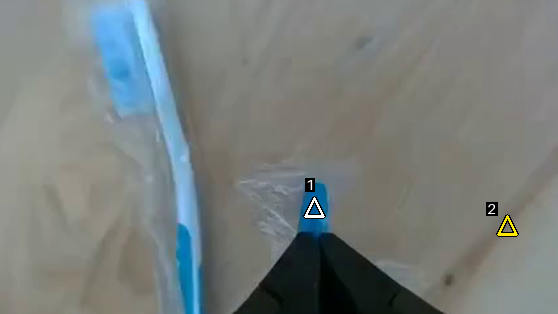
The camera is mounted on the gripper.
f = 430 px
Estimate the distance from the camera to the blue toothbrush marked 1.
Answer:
Relative to the camera, the blue toothbrush marked 1 sits at a depth of 5.2 in.
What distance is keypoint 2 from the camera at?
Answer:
Looking through the camera, keypoint 2 is about 5.0 in away.
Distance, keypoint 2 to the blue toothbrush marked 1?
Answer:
Going straight from keypoint 2 to the blue toothbrush marked 1 covers 2.3 in.
